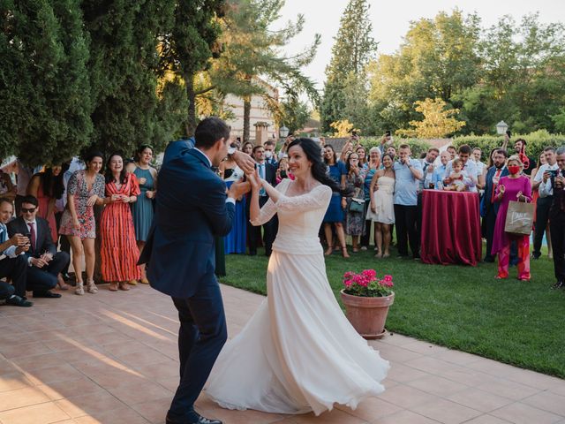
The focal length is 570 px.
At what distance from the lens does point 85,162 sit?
832cm

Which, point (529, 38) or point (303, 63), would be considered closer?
point (303, 63)

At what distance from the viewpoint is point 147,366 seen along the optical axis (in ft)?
16.1

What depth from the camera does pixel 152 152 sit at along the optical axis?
8.70 metres

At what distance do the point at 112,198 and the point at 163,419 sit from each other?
15.2 feet

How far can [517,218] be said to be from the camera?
8469 millimetres

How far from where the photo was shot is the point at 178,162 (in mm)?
3490

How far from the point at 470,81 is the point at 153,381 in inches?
1834

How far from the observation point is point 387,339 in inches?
232

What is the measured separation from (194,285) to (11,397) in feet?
5.95

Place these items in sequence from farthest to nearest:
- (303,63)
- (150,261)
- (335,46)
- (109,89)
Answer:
(335,46)
(303,63)
(109,89)
(150,261)

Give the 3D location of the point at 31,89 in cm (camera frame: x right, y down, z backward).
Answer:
(-273, -133, -617)

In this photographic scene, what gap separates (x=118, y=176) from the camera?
8.01 m

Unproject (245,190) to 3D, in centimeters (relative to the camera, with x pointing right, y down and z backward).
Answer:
(-25, -15, -383)

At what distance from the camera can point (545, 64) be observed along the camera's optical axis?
4488cm

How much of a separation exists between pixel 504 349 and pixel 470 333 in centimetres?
55

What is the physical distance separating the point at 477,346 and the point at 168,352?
2.98 metres

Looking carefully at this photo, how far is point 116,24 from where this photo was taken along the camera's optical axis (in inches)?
283

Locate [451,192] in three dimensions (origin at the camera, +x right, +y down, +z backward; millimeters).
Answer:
(2915, -343, -9797)

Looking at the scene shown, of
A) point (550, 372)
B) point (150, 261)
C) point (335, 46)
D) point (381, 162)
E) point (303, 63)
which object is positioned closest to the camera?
point (150, 261)

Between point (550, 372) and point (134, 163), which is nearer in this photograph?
point (550, 372)

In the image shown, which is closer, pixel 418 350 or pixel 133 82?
pixel 418 350

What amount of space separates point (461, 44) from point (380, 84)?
7471 mm
